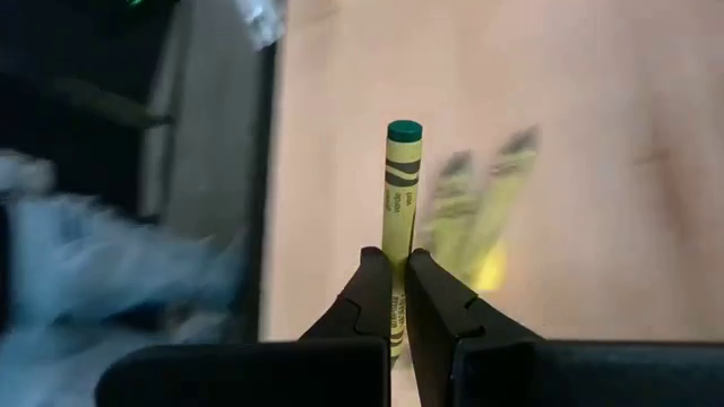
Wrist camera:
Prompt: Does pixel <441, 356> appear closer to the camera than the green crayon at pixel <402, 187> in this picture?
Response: yes

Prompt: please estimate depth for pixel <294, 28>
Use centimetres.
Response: 29.1

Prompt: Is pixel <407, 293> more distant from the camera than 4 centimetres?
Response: yes

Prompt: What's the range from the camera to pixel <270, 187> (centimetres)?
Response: 26.5

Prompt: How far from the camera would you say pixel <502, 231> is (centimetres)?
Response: 18.1

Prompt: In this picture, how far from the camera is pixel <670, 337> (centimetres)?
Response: 14.1

